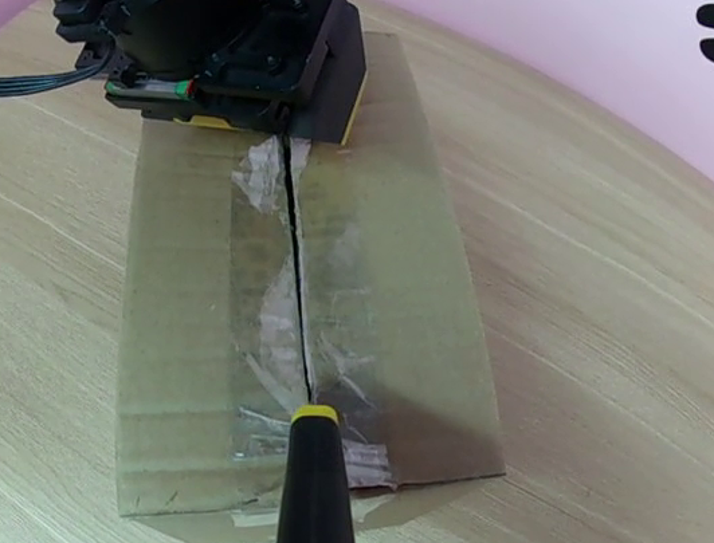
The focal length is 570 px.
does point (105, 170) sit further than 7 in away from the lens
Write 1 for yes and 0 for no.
1
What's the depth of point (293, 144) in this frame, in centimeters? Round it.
Depth: 23 cm.
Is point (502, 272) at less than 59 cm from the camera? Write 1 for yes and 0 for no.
1
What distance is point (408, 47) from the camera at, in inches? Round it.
22 in.
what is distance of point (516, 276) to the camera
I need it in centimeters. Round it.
The depth is 42 cm.
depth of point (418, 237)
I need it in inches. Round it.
8 in.
